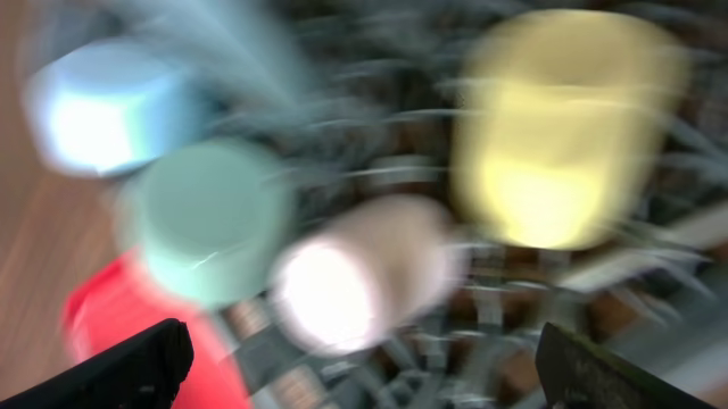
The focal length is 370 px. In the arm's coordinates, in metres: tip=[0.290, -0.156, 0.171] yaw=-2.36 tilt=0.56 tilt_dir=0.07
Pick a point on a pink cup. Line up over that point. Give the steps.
Pink cup: at (364, 278)
Spot straight below the gripper: (470, 237)
Gap right in the image ≈ -0.028 m
Gap up in the image ≈ -0.004 m
Image right, in the arm's axes = (cos(yaw), sin(yaw)) = (cos(-2.36), sin(-2.36)) = (-0.710, -0.704)
Image up, in the arm's axes = (-sin(yaw), cos(yaw)) = (0.704, -0.710)
Move = gap right × image right + gap up × image up = -0.028 × (-0.710, -0.704) + (-0.004) × (0.704, -0.710) = (0.017, 0.023) m
Target = tip + move = (0.290, -0.156) + (0.017, 0.023) = (0.307, -0.133) m
Length of the move = √(0.017² + 0.023²) = 0.029 m
Already lined up (within 0.02 m)? 0.029 ≥ 0.02, so no
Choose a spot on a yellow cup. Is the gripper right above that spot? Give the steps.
Yellow cup: at (559, 125)
Spot straight below the gripper: (470, 237)
Gap right in the image ≈ 0.047 m
Gap up in the image ≈ 0.065 m
Image right, in the arm's axes = (cos(yaw), sin(yaw)) = (cos(-2.36), sin(-2.36)) = (-0.710, -0.704)
Image up, in the arm's axes = (-sin(yaw), cos(yaw)) = (0.704, -0.710)
Move = gap right × image right + gap up × image up = 0.047 × (-0.710, -0.704) + 0.065 × (0.704, -0.710) = (0.012, -0.079) m
Target = tip + move = (0.290, -0.156) + (0.012, -0.079) = (0.302, -0.235) m
Length of the move = √(0.012² + (-0.079)²) = 0.080 m
Lined up (within 0.02 m)? 0.080 ≥ 0.02, so no
